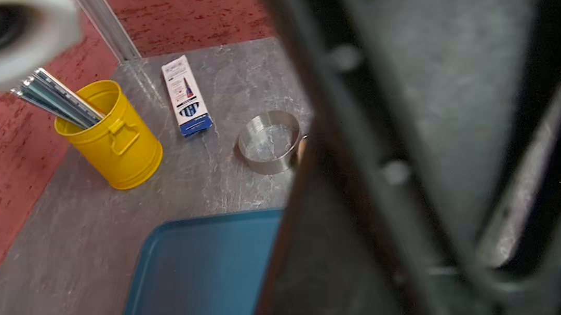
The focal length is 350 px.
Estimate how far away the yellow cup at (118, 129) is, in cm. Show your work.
Real span: about 8.3 cm
Opposite edges: (88, 160), (135, 112)
Apparent span = sqrt((135 - 88)^2 + (160 - 112)^2) = 67 px
Depth = focal length * real span / apparent span = 350 * 8.3 / 67 = 43.4 cm
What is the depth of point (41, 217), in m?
0.520
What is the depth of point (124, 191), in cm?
50.1
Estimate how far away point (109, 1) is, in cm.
69.7
